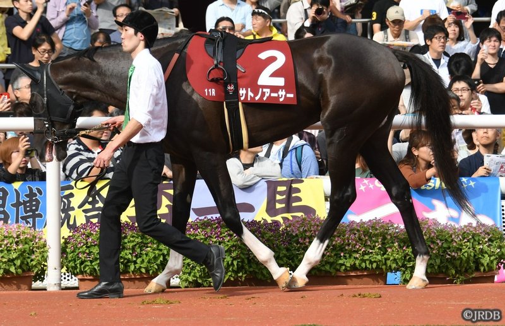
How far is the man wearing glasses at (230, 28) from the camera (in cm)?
2093.7
